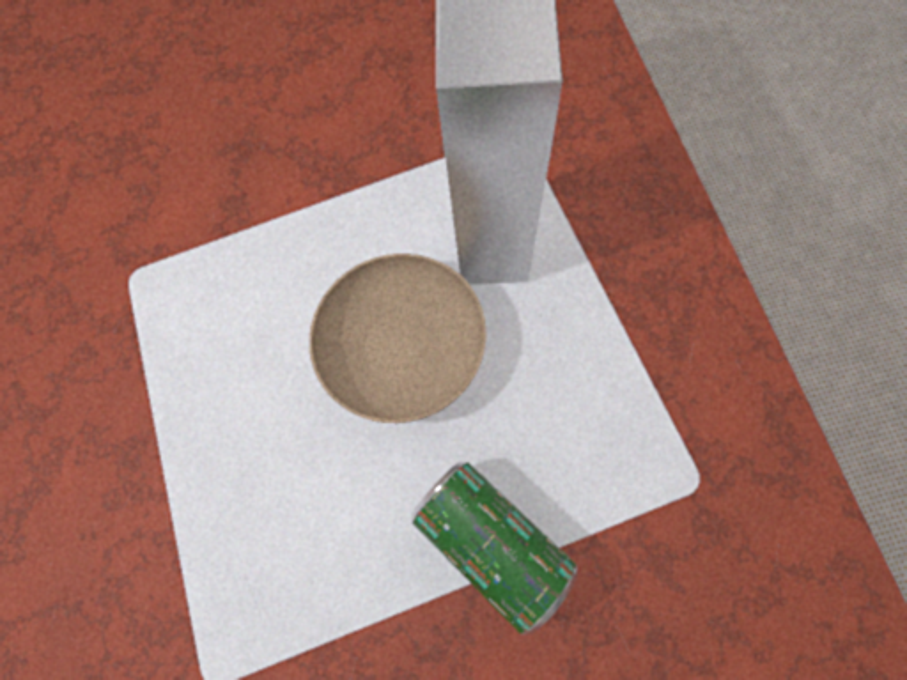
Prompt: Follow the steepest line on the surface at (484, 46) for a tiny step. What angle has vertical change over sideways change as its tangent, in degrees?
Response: 0°

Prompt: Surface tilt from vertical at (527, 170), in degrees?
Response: 0°

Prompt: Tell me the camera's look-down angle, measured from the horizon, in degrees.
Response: 72°

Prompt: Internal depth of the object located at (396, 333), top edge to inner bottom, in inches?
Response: 1.5 in

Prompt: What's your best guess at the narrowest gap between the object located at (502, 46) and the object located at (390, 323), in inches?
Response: 0.2 in

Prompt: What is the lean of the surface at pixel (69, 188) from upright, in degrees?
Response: 90°

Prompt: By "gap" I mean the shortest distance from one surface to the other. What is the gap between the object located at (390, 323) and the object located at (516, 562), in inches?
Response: 1.7 in

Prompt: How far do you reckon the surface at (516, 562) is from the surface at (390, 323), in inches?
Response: 9.6 in

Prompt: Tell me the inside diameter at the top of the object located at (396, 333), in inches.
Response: 6.0 in

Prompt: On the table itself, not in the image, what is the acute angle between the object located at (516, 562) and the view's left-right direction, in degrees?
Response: 43°

